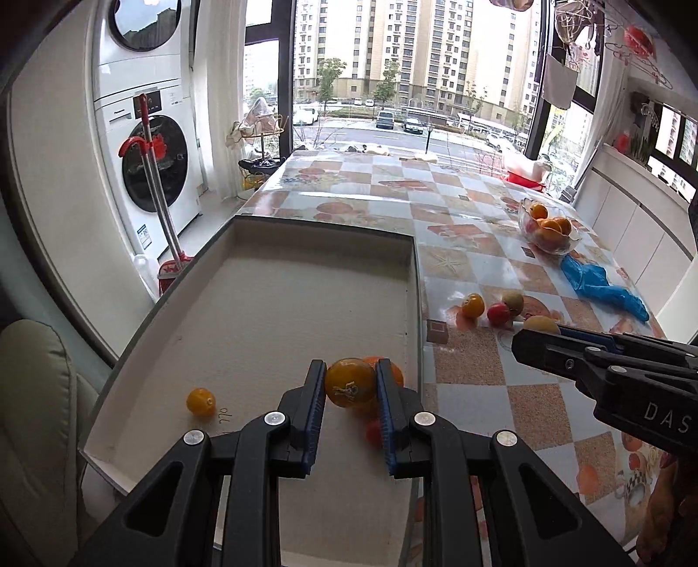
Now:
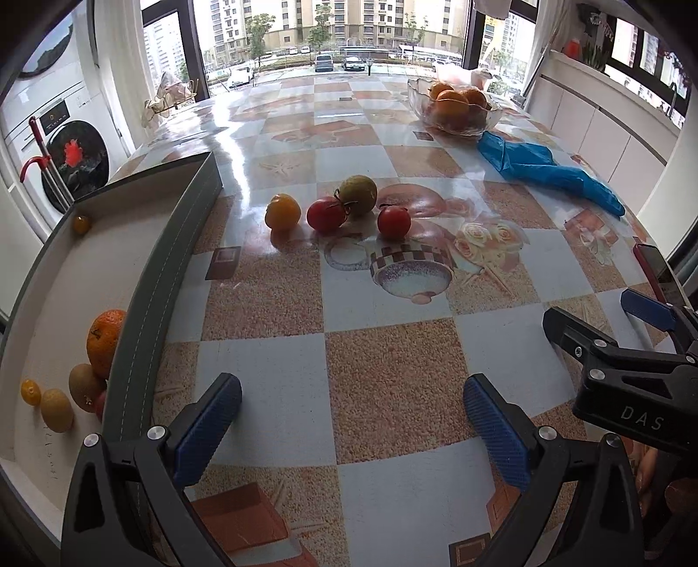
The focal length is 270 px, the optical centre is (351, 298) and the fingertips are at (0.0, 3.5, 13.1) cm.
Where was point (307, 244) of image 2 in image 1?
[487, 331]
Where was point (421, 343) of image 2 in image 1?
[547, 395]
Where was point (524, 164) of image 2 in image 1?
[591, 285]
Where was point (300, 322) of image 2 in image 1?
[494, 378]
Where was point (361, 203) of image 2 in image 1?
[517, 311]
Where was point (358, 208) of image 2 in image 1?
[515, 313]
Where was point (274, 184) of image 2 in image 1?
[447, 276]
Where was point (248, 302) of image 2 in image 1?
[463, 362]
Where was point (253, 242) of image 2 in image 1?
[453, 321]
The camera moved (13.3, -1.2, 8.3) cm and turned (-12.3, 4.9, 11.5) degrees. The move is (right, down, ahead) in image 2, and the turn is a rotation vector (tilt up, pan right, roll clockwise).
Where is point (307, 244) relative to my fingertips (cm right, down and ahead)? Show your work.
Match in image 1: (487, 331)
Lens distortion: too large to triangulate
Depth by eye ≈ 15.8 cm
Right of the camera = (x - centre x) · depth / focal length = (307 - 351) · 15.8 / 270 = -2.6 cm
Down from the camera = (y - centre y) · depth / focal length = (244 - 298) · 15.8 / 270 = -3.2 cm
Offset = (right, down, depth) - fingertips = (-2.6, -3.2, 15.8) - (0.0, 3.5, 13.1) = (-2.6, -6.7, 2.7) cm
Between the fingers? no
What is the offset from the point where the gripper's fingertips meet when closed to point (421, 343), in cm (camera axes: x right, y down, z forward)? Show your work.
Match in image 1: (547, 395)
Lens distortion: too large to triangulate
Depth by eye ≈ 12.4 cm
Right of the camera = (x - centre x) · depth / focal length = (421 - 351) · 12.4 / 270 = 3.2 cm
Down from the camera = (y - centre y) · depth / focal length = (343 - 298) · 12.4 / 270 = 2.1 cm
Offset = (right, down, depth) - fingertips = (3.2, 2.1, 12.4) - (0.0, 3.5, 13.1) = (3.2, -1.4, -0.7) cm
Between the fingers? maybe
